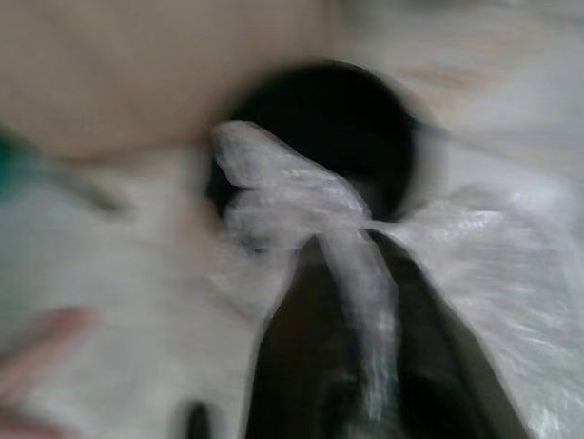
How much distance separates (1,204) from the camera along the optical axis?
0.886 meters

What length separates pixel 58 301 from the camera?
2.633 ft

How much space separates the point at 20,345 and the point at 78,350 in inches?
4.72

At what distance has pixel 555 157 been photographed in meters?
0.750

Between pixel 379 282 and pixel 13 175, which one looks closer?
pixel 379 282

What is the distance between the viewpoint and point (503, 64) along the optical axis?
0.780 metres

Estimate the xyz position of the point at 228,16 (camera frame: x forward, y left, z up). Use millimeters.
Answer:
(459, 77, 245)

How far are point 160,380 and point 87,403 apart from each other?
164 mm

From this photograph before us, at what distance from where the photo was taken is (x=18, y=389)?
2.461 feet

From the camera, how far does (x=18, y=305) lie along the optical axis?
81.7 cm

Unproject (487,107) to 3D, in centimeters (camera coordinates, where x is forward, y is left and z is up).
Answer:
(76.9, -39.6, 22.8)

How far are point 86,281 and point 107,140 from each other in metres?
0.299

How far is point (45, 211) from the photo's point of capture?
857 mm

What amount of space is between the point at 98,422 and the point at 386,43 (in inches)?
38.24

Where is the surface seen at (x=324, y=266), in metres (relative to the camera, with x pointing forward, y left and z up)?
(0.072, -0.006, -0.009)

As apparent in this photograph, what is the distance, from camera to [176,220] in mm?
796

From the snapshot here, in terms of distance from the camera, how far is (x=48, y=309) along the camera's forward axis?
803 mm

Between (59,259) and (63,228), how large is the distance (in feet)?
0.228

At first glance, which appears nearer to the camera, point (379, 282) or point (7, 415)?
point (379, 282)

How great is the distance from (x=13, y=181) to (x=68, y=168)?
0.181 metres
